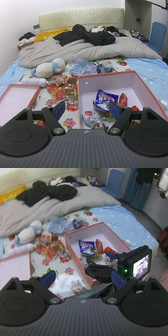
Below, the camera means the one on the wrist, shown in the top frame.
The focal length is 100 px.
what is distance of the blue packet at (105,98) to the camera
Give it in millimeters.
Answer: Roughly 453 millimeters from the viewpoint.
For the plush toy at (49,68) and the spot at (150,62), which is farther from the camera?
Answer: I think the spot at (150,62).
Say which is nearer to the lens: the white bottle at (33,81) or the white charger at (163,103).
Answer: It looks like the white charger is nearer.
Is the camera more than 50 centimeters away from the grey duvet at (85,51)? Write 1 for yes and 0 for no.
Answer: 1
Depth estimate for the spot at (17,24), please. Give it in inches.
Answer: Looks like 55.7 inches.
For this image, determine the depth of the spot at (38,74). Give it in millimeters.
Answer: About 601 millimeters from the camera.
